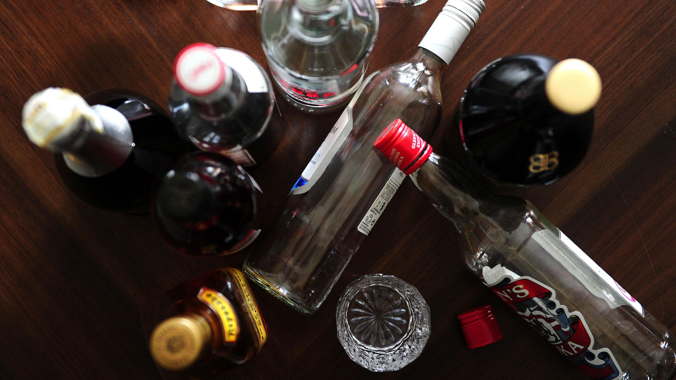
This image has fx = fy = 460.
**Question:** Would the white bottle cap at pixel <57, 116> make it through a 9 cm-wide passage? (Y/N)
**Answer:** Y

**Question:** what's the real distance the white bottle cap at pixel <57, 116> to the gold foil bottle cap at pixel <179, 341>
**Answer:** 14.0 cm

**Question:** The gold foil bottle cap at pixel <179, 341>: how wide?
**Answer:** 3.7 cm

